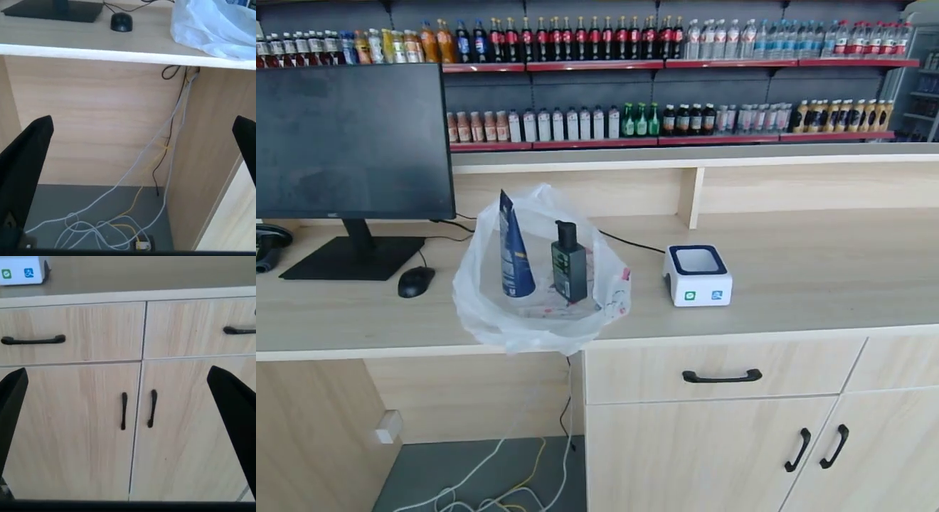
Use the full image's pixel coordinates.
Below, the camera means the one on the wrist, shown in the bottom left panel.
Find out if the scanner near (20,269) is farther than 20 cm from the camera
Answer yes or no. Yes.
Tell me: point (192,422) or point (43,366), which is nearer the camera? Tell me briefly. The nearer one is point (43,366).
Out of point (179,488) and point (53,291), which one is the farther away? Tell me briefly. It would be point (179,488).
In this picture, how far from the camera is point (221,294)? Measure in centimetres. No need to be exact. Tell me briefly. Around 37 cm.
Quick one: depth of point (186,323)? Measure in centimetres. No need to be exact. Tell me briefly. It's roughly 40 cm from the lens.
Is the gap between the camera and point (116,397) smaller than 97 cm? Answer yes or no. Yes.
